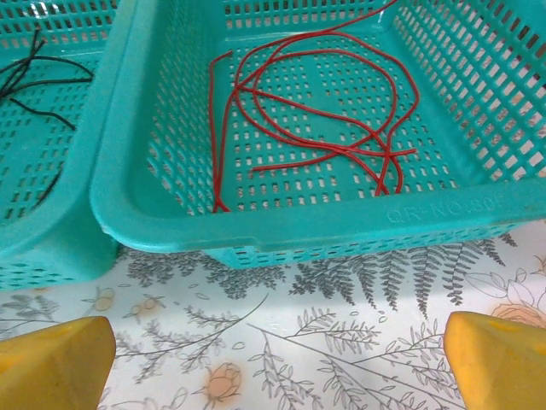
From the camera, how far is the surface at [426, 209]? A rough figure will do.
about 12 cm

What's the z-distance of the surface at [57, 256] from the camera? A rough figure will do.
about 16 cm

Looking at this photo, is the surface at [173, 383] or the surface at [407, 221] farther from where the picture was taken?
the surface at [173, 383]

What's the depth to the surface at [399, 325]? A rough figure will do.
about 20 cm

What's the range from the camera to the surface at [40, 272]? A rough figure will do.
about 18 cm

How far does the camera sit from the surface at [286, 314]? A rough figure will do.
about 20 cm

